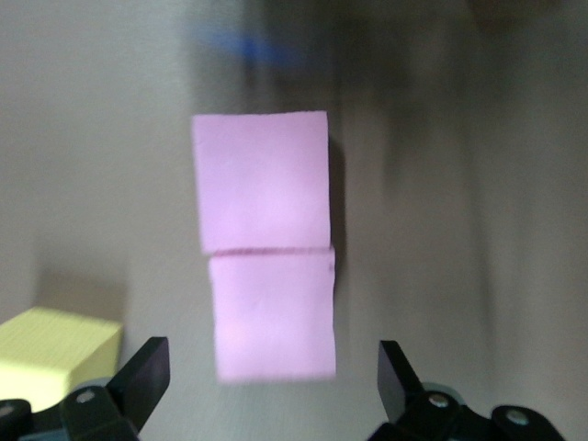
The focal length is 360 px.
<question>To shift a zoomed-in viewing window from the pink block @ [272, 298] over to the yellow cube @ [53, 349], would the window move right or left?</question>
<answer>left</answer>
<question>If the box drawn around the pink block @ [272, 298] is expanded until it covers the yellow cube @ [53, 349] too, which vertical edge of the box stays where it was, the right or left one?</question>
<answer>right</answer>
